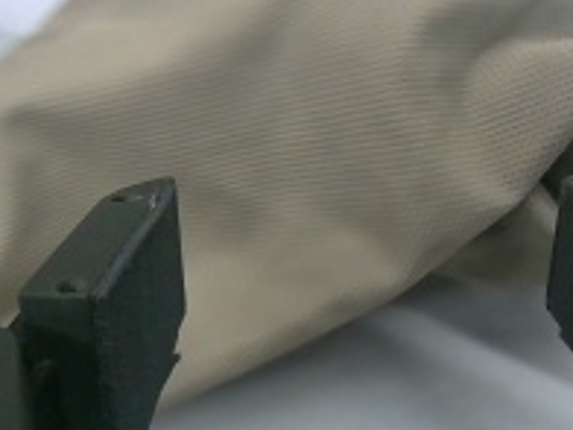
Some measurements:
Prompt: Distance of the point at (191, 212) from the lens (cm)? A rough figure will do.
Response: ~14 centimetres

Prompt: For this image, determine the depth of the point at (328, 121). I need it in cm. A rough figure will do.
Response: ~13 centimetres

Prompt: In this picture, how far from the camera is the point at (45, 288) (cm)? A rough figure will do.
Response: ~7 centimetres

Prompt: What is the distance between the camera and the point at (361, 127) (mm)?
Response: ~121 millimetres

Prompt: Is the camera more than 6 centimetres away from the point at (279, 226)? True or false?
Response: true

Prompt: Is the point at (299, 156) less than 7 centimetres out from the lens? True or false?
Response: false

